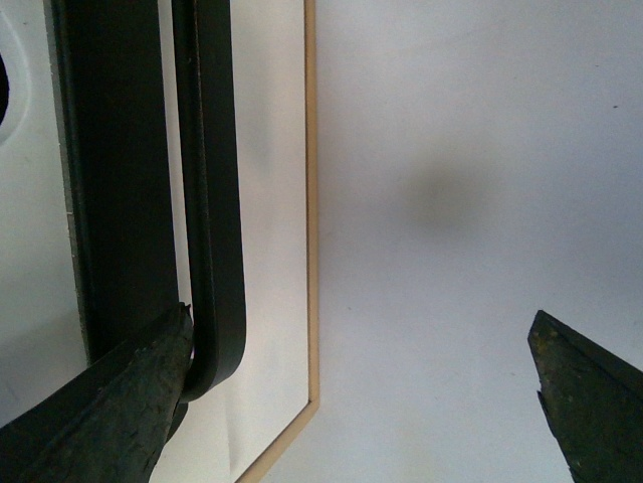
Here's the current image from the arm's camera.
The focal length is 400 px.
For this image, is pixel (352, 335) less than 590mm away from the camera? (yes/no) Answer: Yes
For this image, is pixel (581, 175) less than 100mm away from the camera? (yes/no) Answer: No
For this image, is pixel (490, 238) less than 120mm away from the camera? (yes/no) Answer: No
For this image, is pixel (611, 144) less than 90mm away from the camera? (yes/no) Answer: No
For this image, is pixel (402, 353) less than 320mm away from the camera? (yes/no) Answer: Yes
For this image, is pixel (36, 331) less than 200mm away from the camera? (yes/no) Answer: Yes
